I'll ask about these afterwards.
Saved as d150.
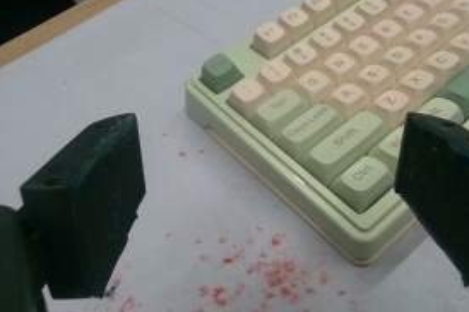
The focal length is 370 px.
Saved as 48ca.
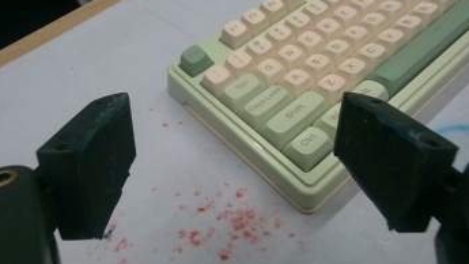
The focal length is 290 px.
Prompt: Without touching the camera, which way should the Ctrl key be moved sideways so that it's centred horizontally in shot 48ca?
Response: left

